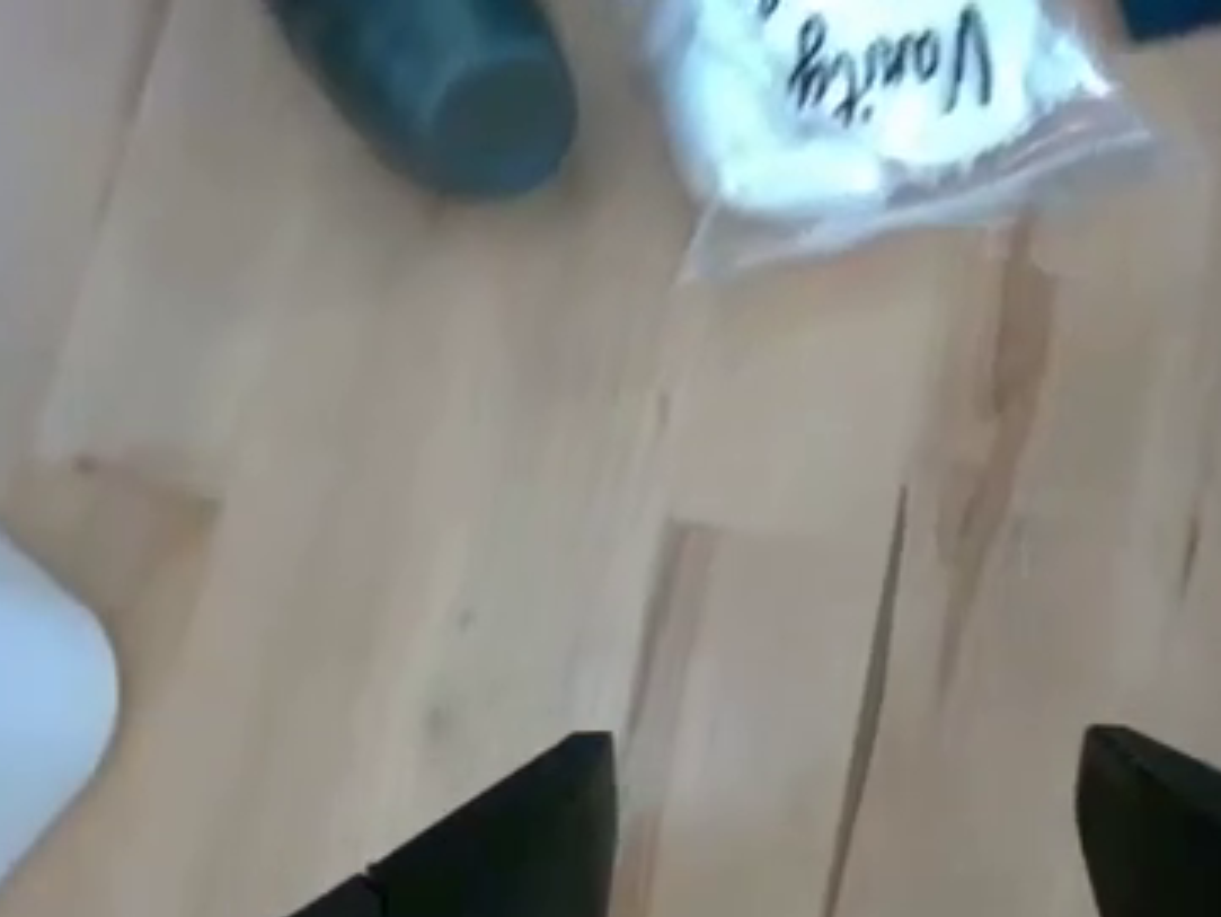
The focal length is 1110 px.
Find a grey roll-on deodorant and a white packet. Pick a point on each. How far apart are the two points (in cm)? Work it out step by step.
Grey roll-on deodorant: pixel (444, 69), depth ≈ 18.8 cm
White packet: pixel (874, 116), depth ≈ 20.3 cm
Difference across the image ≈ 7.5 cm
Depth difference = 20.3 - 18.8 = 1.5 cm
Straight-line distance = √(difference across the image² + depth difference²) = √(7.5² + 1.5²) = 7.6 cm
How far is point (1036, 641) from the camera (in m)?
0.210
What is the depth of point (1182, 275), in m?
0.220
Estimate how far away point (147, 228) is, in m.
0.229
